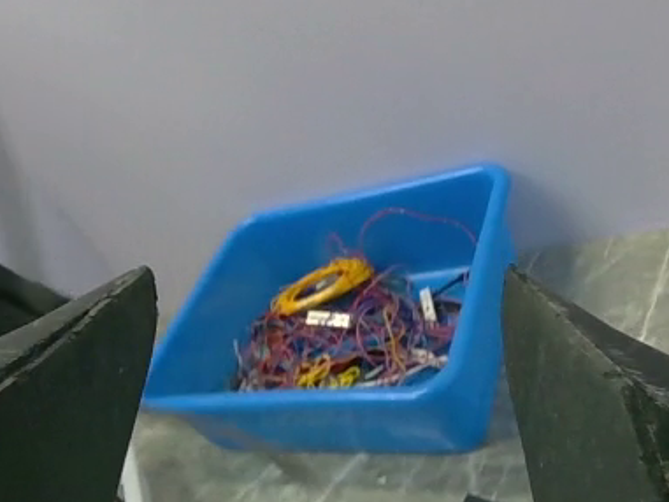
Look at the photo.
How far does the camera sit from the surface at column 130, row 311? Tell me briefly.
Answer:
Somewhere near 0.133 m.
What's the camera-distance offset of the surface at column 594, row 308 beyond the surface at column 640, row 497? Tell me briefly.
Answer:
About 0.613 m further away.
Report the depth value at the surface at column 411, row 202. Answer in a sentence.
Answer:
It's 0.799 m away.
State how much farther from the camera the surface at column 394, row 125 is than the surface at column 55, row 383. Tell me briefly.
Answer:
0.652 m farther.
The surface at column 69, row 399 is how far from the camera? Answer in a sentence.
Answer:
The camera is 0.107 m from the surface at column 69, row 399.
